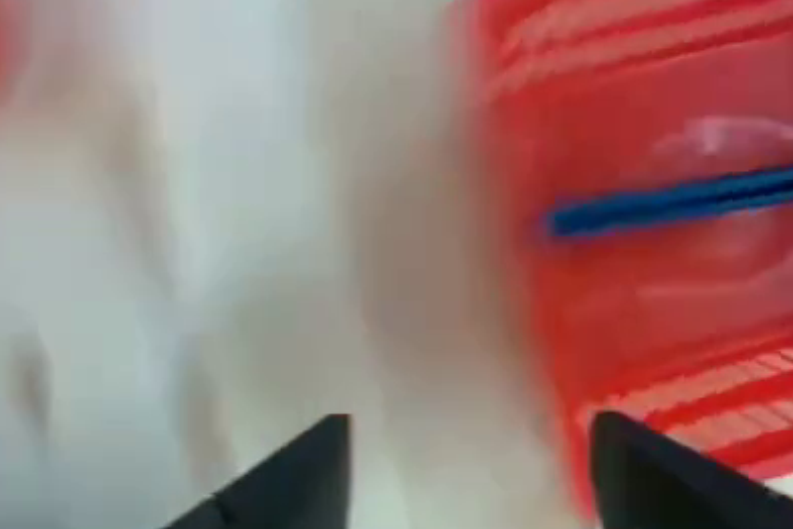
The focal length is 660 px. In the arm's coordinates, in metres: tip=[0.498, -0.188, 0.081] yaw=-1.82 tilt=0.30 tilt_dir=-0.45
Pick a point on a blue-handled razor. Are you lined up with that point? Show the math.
Blue-handled razor: pixel (719, 188)
Where the gripper would land: (441, 384)
Gap right in the image ≈ 0.082 m
Gap up in the image ≈ 0.057 m
Image right, in the arm's axes = (cos(yaw), sin(yaw)) = (cos(-1.82), sin(-1.82)) = (-0.247, -0.969)
Image up, in the arm's axes = (-sin(yaw), cos(yaw)) = (0.969, -0.247)
Move = gap right × image right + gap up × image up = 0.082 × (-0.247, -0.969) + 0.057 × (0.969, -0.247) = (0.035, -0.094) m
Target = tip + move = (0.498, -0.188) + (0.035, -0.094) = (0.533, -0.282) m
Length of the move = √(0.035² + (-0.094)²) = 0.100 m
Lined up (within 0.02 m)? 0.100 ≥ 0.02, so no
